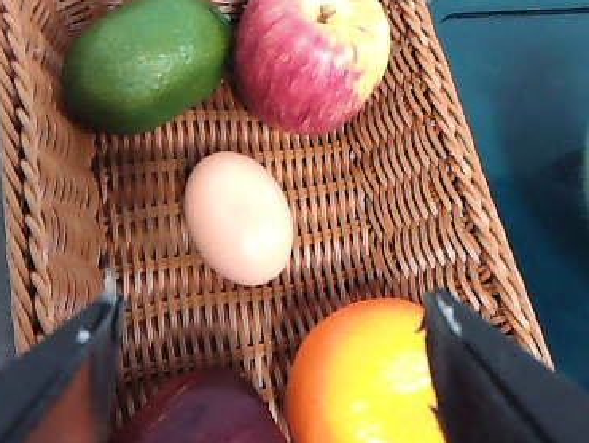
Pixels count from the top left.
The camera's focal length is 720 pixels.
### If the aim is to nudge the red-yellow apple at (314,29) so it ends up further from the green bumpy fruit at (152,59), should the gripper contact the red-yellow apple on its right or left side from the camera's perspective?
left

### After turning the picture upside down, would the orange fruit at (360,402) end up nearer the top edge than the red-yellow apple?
yes

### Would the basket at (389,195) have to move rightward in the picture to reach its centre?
no

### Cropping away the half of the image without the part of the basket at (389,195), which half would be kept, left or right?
right

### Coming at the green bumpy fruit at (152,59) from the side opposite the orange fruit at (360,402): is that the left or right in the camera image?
left

